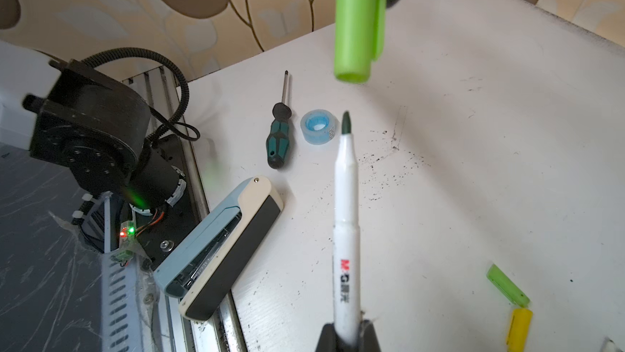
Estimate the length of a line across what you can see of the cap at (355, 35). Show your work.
Actual size ≈ 1.4 cm
Edge pixels: (335, 34), (384, 37)
Apparent size = √((384 − 335)² + (37 − 34)²) = 49 px
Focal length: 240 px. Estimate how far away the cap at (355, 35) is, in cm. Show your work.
Depth = focal length × actual size / apparent size = 240 × 1.4 / 49 = 6.9 cm
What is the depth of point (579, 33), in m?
0.442
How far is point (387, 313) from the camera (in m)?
0.245
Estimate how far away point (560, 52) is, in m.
0.421
